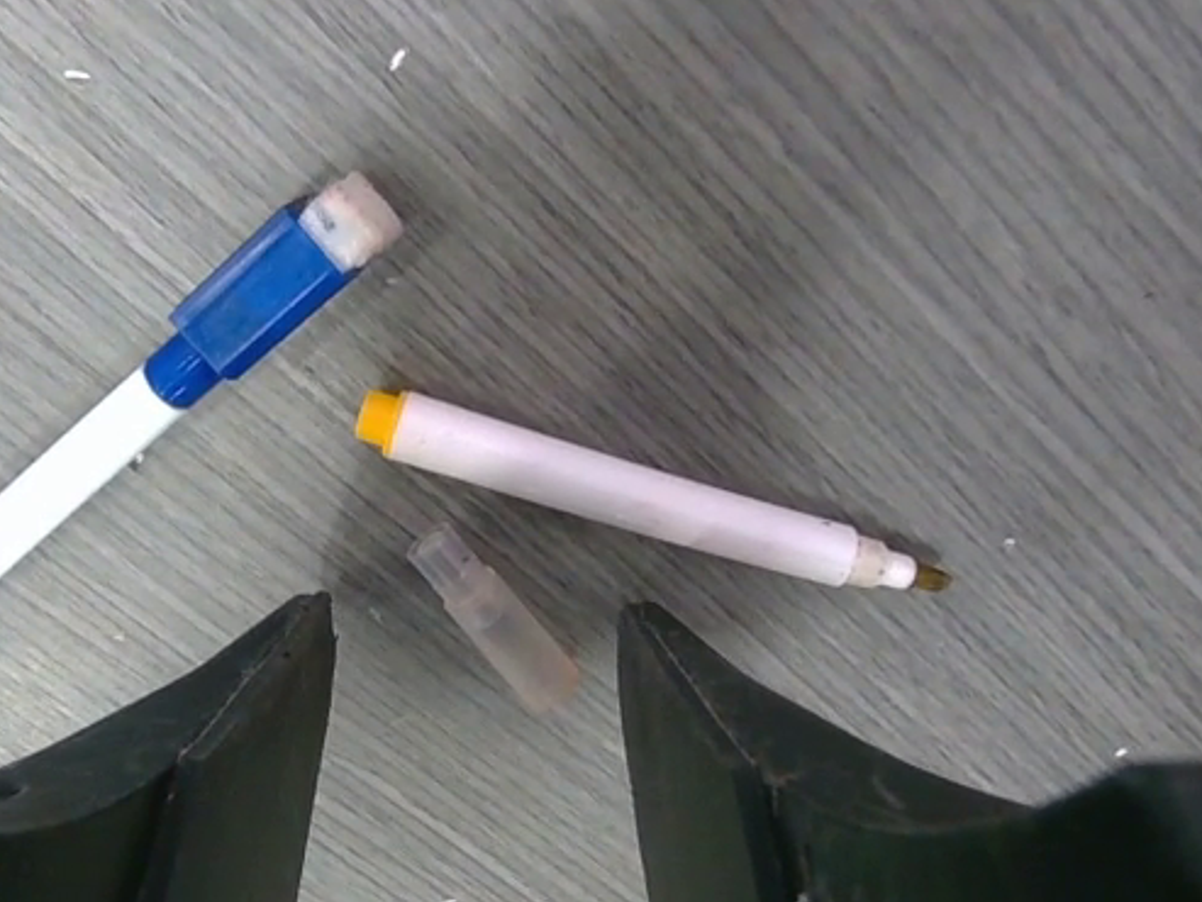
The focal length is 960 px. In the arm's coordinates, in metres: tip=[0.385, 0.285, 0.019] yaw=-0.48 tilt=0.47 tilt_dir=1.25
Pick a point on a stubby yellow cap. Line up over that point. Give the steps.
Stubby yellow cap: at (384, 405)
Going straight down, the gripper lands at: (472, 618)
Offset right in the image ≈ -0.010 m
Offset up in the image ≈ 0.035 m
Image right, in the arm's axes = (cos(yaw), sin(yaw)) = (cos(-0.48), sin(-0.48)) = (0.887, -0.462)
Image up, in the arm's axes = (-sin(yaw), cos(yaw)) = (0.462, 0.887)
Move = offset right × image right + offset up × image up = -0.010 × (0.887, -0.462) + 0.035 × (0.462, 0.887) = (0.007, 0.036) m
Goal = tip + move = (0.385, 0.285) + (0.007, 0.036) = (0.392, 0.321) m
Distance to move = √(0.007² + 0.036²) = 0.037 m
Lined up before moving (within 0.02 m)? 0.037 ≥ 0.02, so no
